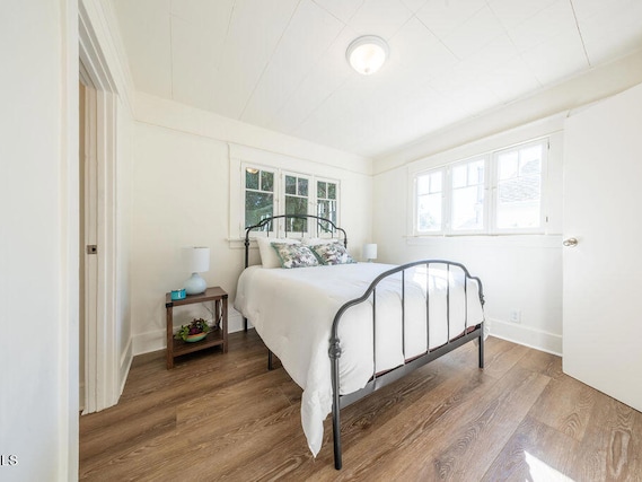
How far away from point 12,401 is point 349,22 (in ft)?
7.39

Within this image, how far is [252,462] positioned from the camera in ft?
3.78

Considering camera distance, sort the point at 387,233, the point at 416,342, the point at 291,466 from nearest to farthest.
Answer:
the point at 291,466 → the point at 416,342 → the point at 387,233

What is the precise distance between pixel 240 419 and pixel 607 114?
315 centimetres

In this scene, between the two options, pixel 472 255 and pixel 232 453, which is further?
pixel 472 255

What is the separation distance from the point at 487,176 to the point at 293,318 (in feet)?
8.59

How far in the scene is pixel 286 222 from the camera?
10.3 ft

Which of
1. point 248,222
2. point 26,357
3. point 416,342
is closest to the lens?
point 26,357

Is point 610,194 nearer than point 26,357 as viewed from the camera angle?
No

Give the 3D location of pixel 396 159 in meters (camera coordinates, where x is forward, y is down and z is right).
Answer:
(3.59, -1.26, 1.18)

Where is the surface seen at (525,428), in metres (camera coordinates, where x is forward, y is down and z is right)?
(1.30, 1.07, 1.17)

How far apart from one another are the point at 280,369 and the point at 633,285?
2.51 m

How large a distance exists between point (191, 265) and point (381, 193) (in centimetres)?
295

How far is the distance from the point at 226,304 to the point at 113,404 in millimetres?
940

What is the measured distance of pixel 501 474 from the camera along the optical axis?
1060 millimetres

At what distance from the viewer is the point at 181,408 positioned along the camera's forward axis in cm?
153

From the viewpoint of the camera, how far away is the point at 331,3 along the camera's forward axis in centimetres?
141

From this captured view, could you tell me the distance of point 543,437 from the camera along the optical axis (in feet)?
4.06

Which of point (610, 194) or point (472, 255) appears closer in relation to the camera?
point (610, 194)

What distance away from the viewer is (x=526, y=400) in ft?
5.01

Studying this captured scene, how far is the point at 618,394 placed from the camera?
1.49m

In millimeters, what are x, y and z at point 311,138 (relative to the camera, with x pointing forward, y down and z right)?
(3191, -1397, -110)

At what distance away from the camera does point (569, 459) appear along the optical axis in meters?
1.11
